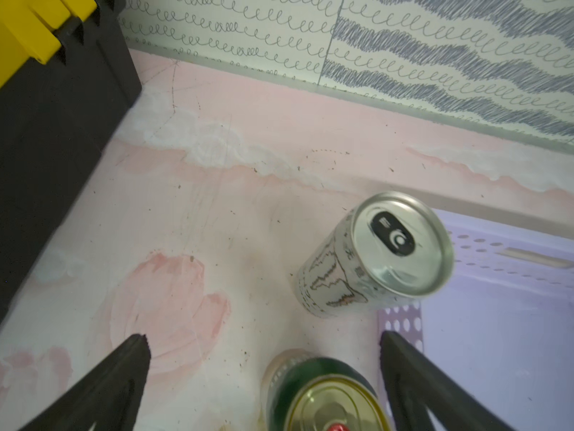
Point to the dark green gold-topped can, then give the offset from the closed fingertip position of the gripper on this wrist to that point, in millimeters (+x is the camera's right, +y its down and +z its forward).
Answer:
(324, 395), offset (28, 37, 31)

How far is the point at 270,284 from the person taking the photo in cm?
25.6

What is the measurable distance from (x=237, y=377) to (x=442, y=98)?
462mm

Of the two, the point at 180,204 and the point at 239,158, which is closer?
the point at 180,204

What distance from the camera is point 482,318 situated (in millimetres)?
278

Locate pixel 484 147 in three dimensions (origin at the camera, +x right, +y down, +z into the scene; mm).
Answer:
(290, -95, 387)

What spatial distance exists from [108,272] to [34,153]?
0.119 m

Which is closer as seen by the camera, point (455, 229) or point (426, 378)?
point (426, 378)

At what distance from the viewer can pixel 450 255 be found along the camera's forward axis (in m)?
0.135

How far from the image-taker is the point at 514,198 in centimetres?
35.6

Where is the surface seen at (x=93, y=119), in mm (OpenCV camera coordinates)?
(-219, -101, 249)

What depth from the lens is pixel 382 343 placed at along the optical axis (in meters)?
0.102

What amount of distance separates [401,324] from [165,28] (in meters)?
0.493

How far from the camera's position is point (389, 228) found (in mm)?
135

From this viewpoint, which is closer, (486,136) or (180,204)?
(180,204)

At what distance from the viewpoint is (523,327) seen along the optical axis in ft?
0.926

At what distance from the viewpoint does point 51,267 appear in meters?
0.224

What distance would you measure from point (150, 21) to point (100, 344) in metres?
0.432

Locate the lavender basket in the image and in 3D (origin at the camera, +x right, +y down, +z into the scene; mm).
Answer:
[520, 336], at (237, 117, 277)
